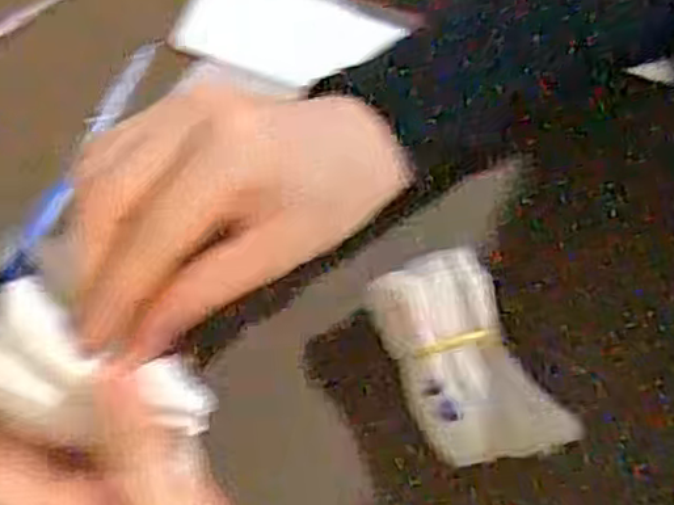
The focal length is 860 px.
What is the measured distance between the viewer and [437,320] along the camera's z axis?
1.115 ft

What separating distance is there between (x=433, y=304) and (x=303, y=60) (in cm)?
14.7

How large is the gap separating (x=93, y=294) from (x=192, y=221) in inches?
1.56

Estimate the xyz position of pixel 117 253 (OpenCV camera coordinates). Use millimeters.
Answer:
(-70, 1, 272)

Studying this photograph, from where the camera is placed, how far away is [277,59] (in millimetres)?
420

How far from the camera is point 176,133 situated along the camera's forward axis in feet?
0.905

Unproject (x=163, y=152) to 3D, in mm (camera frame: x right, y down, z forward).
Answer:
(-56, -32, 275)

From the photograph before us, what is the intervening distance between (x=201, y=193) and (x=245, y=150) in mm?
20

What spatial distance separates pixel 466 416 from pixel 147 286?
0.421 feet

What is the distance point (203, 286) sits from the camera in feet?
0.926

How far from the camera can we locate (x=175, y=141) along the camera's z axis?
10.84 inches

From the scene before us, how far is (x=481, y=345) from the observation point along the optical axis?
0.341m

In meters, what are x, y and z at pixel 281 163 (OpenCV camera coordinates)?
(-0.018, -0.029, 0.284)

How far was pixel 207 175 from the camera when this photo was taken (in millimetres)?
277

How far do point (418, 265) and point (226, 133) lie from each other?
0.356 feet

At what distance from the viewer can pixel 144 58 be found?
0.402m

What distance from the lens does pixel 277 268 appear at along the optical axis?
0.297 metres
